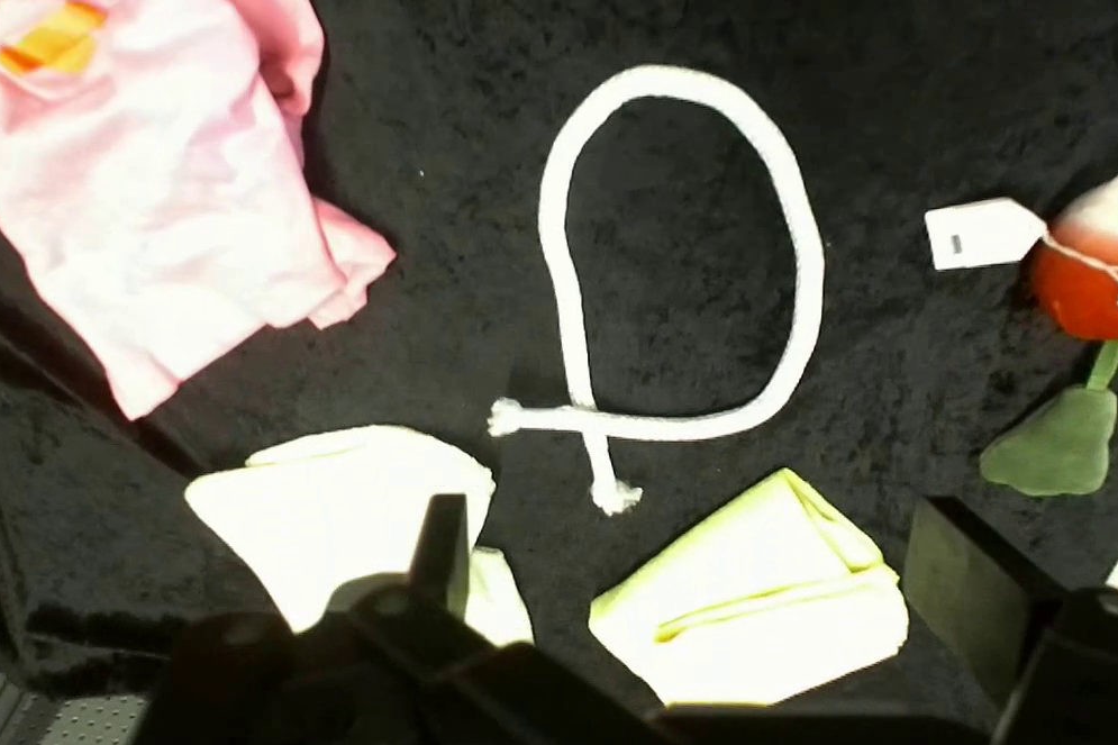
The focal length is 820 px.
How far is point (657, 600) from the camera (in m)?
0.537
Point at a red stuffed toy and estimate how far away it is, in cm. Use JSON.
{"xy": [1105, 247], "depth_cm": 37.3}
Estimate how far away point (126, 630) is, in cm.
60.6
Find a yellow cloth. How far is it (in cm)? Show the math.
Position in the image: (745, 618)
Edges: (653, 691), (868, 537)
Size in pixels = √((868 − 653)² + (691 − 537)²) = 264 px
Real size ≈ 17.7 cm
Depth = focal length × real size / size in pixels = 820 × 17.7 / 264 = 55.0 cm
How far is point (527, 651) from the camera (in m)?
0.097
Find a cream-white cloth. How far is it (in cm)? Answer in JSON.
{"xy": [342, 506], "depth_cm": 53.6}
